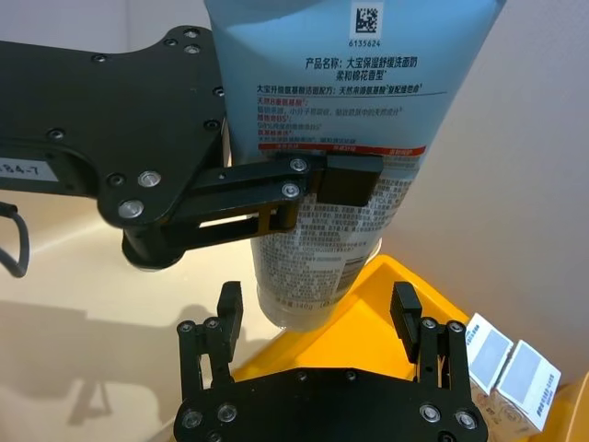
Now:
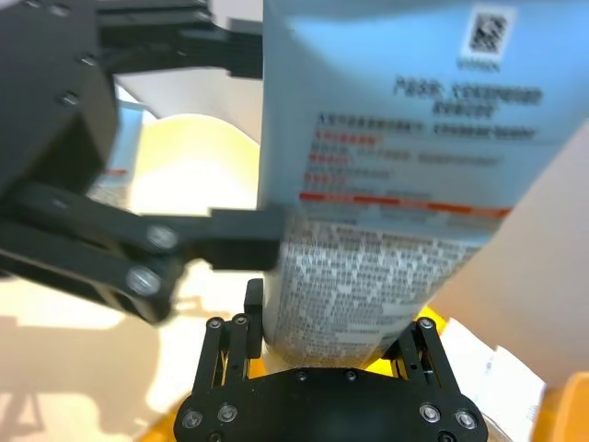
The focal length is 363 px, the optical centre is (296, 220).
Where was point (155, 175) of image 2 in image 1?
hidden
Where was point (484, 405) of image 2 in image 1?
[506, 390]
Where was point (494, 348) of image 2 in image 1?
[516, 341]
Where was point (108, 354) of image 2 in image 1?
[161, 349]
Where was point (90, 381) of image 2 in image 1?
[148, 372]
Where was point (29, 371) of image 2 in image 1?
[96, 362]
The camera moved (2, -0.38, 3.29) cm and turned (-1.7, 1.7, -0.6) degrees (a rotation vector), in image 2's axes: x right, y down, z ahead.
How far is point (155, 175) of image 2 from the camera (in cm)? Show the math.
Same point in image 1: hidden, so can't triangulate
Depth by eye ≈ 42.6 cm
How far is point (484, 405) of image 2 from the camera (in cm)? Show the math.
Same point in image 1: (506, 390)
Lens distortion: small
Corrected for the turn = (506, 390) rotated by (1.7, -1.7, 0.6) degrees = (488, 376)
Disparity in y = 376 - 405 = -29 px
Pixels from centre = 376 - 220 = 156 px
Depth = (focal length * move down - pixels from centre * move ahead) / disparity = (363 * (-0.38) - 156 * 3.29) / (-29) = (-137.94 - 513.24) / (-29) = -651.18 / (-29) = 22.5 cm
